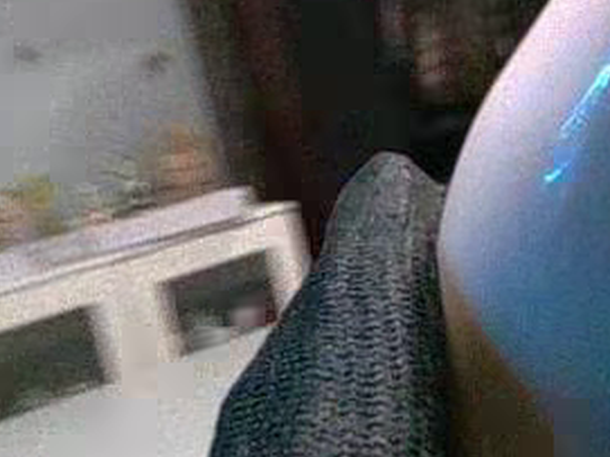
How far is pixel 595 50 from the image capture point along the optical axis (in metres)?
0.07

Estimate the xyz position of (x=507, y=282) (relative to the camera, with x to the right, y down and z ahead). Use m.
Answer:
(0.016, 0.004, 0.070)

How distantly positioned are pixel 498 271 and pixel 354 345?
0.01 metres

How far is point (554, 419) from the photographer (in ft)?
0.24

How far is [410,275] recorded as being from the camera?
7.2 centimetres

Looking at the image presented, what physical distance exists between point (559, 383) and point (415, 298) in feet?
0.04

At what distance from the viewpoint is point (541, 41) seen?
70 millimetres

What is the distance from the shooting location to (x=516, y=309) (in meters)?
0.07

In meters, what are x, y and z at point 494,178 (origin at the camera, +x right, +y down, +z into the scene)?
(0.015, -0.004, 0.071)

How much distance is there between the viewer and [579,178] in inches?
2.60

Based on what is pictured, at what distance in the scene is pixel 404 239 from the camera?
76mm

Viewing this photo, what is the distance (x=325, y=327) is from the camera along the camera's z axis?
0.218ft

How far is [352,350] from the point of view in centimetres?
6.4

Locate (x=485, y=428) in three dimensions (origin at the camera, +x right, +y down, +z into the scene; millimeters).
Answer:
(15, 16, 75)
